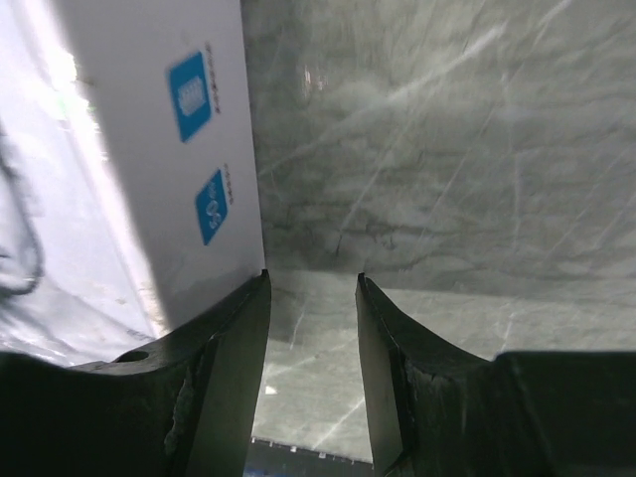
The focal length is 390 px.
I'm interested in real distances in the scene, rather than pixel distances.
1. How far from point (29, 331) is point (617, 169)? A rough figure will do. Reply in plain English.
Around 17 centimeters.
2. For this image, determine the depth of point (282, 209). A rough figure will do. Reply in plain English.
I'd say 14 centimeters.
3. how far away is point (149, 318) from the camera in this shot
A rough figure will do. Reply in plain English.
Roughly 9 centimeters from the viewpoint.
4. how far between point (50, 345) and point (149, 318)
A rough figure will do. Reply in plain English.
I'd say 4 centimeters.
